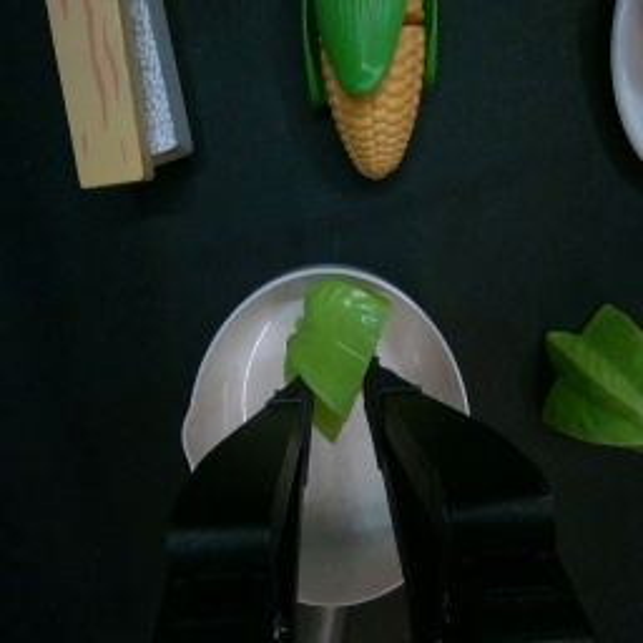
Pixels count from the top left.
Question: How far away from the viewer does the surface at (51, 563) sit? [meters]
Answer: ~0.218 metres

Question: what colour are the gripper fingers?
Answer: They're black.

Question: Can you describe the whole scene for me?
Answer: A black two-finger gripper is holding a green leafy-looking piece over a white pan on a dark surface. A toy corn cob and a tan block with red streaks next to a grey piece lie beyond the pan. Another green piece is on the right, with the edge of a white dish above it.

Question: depth from camera for the surface at (440, 287)
[meters]
Answer: ~0.181 metres

Question: How far off is the corn cob at (370, 91) from whoever took this picture? [meters]
Answer: ~0.130 metres

Question: what is distance of the point at (111, 91) to the camera
[meters]
Answer: ~0.139 metres

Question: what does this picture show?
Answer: A gripper holding a green toy-food piece over a white pan, with other play food around it on a dark surface.

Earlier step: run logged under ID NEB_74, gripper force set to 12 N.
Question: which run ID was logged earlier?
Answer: The run ID was NEB_74.

